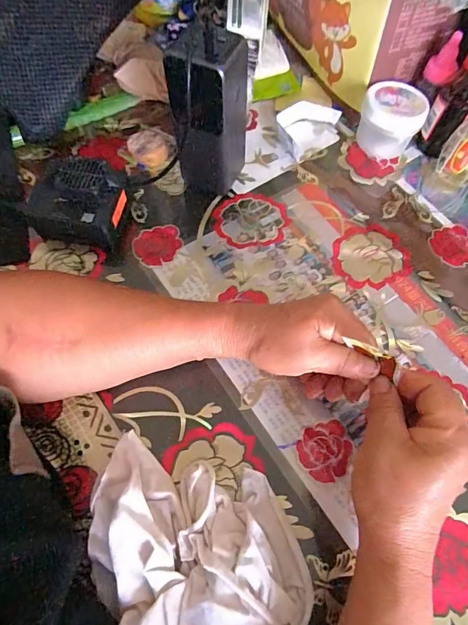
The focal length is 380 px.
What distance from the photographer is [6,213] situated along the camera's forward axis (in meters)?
0.385

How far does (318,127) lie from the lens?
460 mm

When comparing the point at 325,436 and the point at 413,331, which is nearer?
the point at 325,436

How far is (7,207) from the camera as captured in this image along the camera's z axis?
0.386m

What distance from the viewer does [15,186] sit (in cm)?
41.4

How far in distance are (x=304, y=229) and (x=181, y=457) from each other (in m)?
0.249

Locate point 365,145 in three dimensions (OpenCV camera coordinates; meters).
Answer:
(0.150, -0.188, 0.441)

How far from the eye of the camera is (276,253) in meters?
0.381

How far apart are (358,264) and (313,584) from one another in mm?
276

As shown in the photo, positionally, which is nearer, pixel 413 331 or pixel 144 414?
pixel 144 414

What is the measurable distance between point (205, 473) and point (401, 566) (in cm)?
13.6

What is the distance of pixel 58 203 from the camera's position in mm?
367

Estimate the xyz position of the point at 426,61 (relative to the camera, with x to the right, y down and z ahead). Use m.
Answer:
(0.208, -0.267, 0.421)

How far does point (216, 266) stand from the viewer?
0.373m

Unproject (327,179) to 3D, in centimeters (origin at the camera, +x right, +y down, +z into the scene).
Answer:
(10.3, -14.4, 42.5)

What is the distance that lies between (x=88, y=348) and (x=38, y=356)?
32 millimetres

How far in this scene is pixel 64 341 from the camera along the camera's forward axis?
26.6cm

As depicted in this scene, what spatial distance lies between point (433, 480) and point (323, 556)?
0.107 meters

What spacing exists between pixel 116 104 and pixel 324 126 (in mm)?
243

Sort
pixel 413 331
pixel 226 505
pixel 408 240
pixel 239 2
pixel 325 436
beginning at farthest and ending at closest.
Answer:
pixel 239 2 → pixel 408 240 → pixel 413 331 → pixel 325 436 → pixel 226 505

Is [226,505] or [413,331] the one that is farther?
[413,331]

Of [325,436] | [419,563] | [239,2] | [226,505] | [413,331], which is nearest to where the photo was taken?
[419,563]

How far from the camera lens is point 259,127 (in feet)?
1.526
